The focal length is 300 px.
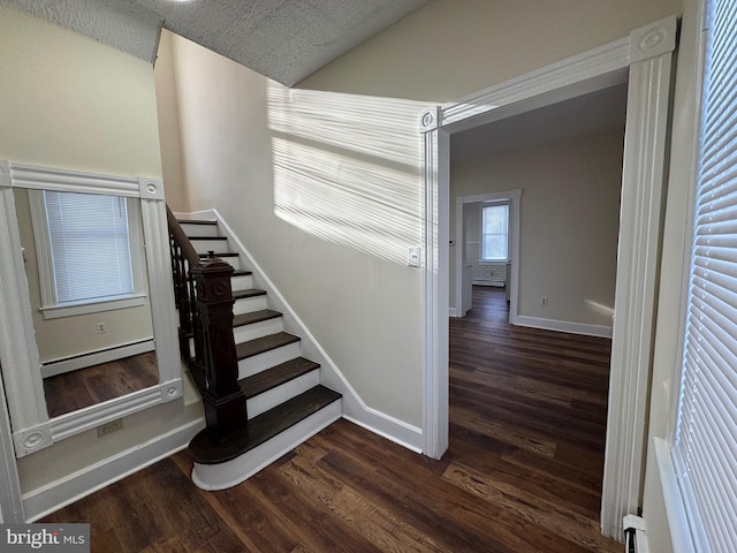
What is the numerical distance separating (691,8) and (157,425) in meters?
3.02

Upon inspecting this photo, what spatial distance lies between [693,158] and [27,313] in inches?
104

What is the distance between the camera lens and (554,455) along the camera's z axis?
5.93 ft

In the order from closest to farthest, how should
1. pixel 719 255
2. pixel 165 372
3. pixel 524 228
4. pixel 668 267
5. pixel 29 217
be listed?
1. pixel 719 255
2. pixel 668 267
3. pixel 29 217
4. pixel 165 372
5. pixel 524 228

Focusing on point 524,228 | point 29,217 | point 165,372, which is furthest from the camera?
point 524,228

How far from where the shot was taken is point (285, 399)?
217 centimetres

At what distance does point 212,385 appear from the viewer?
179 centimetres

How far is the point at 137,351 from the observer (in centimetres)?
179

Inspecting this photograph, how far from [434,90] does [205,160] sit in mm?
2778

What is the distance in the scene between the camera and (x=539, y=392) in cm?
254

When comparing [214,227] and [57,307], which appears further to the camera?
[214,227]

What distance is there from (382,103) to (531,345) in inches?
128

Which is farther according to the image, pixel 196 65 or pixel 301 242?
pixel 196 65

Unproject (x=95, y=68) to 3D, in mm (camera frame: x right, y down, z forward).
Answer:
(-1425, -1083, 1576)

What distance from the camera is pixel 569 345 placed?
11.9 feet

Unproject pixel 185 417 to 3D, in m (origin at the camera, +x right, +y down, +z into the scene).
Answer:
(-1.20, 0.93, 2.00)

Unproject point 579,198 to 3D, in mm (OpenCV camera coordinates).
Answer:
(2709, -996, 3879)

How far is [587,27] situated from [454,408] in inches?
91.2

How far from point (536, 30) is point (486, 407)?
2.32m

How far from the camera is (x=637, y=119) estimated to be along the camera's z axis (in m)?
1.10

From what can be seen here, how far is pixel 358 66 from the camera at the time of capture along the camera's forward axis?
188 cm

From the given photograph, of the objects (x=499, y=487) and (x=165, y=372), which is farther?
(x=165, y=372)

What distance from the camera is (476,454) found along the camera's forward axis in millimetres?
1836
